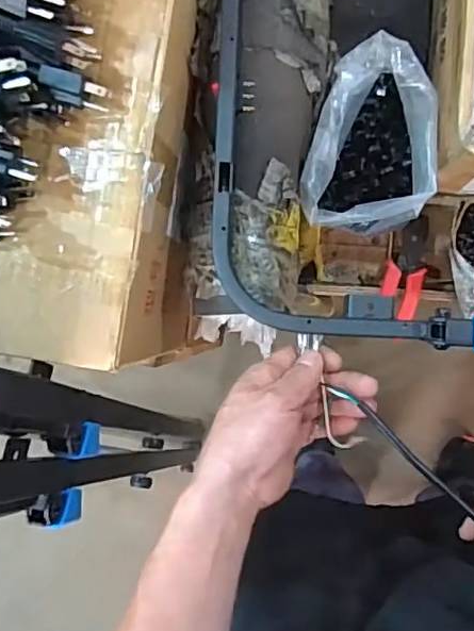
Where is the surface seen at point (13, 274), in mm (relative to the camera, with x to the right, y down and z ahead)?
(-170, -35, 499)

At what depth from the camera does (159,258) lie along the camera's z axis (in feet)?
1.816

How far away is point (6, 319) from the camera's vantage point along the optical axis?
19.69 inches

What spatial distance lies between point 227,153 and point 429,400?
1.039 metres

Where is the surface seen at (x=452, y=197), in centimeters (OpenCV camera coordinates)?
(25.9, -14.3, 69.2)

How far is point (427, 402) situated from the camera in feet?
4.537

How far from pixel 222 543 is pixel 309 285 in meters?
0.370

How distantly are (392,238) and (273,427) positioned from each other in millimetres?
389

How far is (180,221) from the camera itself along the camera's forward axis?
609mm

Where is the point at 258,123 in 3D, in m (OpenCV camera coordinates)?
(0.023, -0.175, 0.543)

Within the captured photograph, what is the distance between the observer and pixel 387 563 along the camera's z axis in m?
0.687

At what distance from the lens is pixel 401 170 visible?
25.42 inches

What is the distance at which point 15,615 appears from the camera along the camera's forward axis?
1.623 m

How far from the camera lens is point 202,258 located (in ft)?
1.846

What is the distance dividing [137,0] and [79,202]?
0.545 feet

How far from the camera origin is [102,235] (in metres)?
0.489
